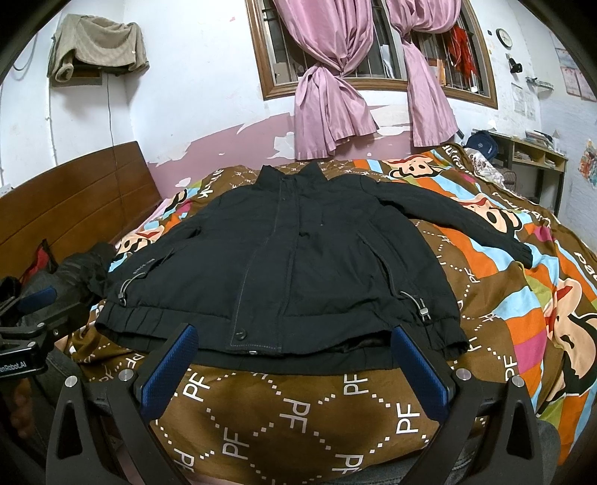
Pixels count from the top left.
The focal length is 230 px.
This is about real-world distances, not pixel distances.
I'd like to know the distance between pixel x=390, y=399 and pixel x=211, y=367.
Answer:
around 18.5 cm
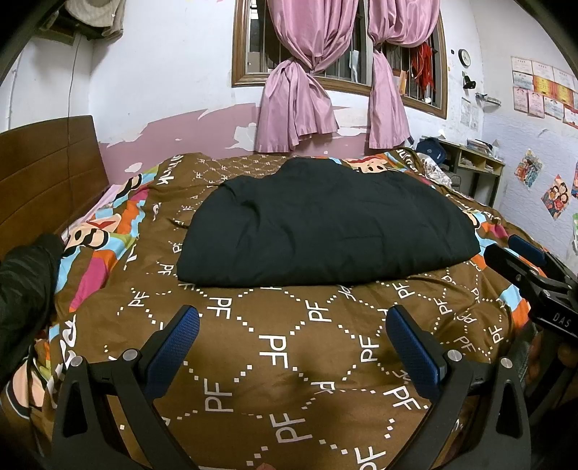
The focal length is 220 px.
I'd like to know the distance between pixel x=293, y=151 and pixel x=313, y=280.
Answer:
around 114.9 cm
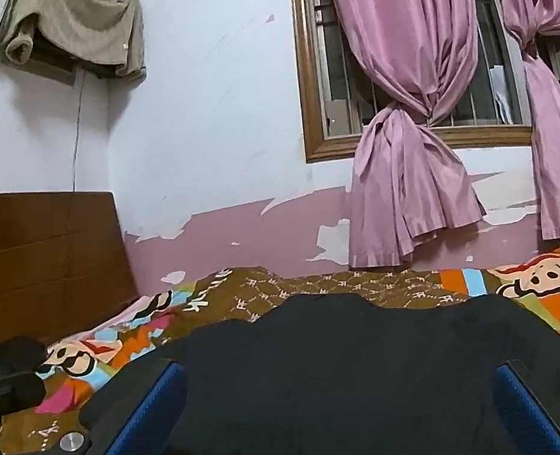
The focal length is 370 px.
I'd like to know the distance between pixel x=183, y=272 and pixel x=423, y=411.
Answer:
around 136.8 cm
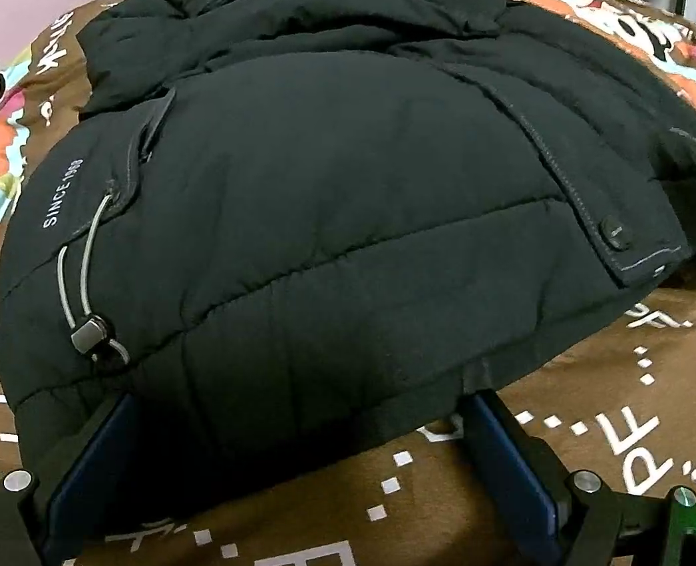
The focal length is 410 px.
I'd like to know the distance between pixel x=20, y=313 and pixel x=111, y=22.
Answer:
around 46.1 cm
